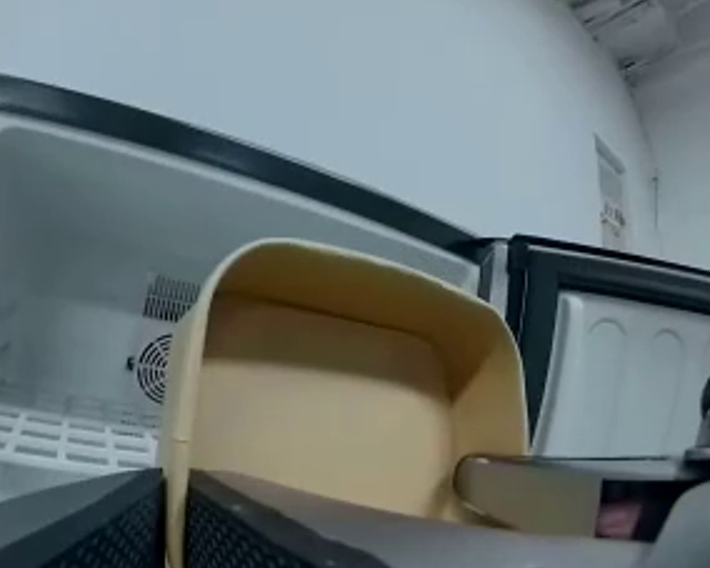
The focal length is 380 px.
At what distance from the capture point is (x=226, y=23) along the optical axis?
71.7cm

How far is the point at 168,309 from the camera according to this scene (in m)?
0.370

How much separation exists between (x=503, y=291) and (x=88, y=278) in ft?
1.270

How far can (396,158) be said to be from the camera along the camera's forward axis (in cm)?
98.6

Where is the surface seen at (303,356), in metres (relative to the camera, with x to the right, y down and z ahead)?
(-0.020, 0.030, 0.155)

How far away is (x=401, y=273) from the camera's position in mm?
168

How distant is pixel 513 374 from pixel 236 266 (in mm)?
149

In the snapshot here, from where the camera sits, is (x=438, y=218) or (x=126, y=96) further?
(x=126, y=96)

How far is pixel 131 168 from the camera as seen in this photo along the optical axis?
18.0cm

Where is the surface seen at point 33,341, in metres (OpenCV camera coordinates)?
(-0.306, 0.062, 0.275)

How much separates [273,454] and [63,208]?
0.266 metres

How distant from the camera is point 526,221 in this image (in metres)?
1.351

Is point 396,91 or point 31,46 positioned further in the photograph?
point 396,91

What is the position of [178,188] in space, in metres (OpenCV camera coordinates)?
(-0.103, -0.059, 0.208)

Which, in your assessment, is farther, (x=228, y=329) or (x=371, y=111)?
(x=371, y=111)

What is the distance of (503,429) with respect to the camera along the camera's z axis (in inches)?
7.80

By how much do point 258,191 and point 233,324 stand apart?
104 mm

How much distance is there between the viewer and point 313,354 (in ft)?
0.519

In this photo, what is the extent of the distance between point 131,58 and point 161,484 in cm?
79.9

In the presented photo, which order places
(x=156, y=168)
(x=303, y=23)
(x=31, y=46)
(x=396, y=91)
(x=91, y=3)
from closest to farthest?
(x=156, y=168) < (x=31, y=46) < (x=91, y=3) < (x=303, y=23) < (x=396, y=91)

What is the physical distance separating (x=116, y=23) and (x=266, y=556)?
34.82 inches

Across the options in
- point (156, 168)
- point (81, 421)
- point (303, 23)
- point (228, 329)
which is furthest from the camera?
point (303, 23)

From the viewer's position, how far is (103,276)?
324 mm
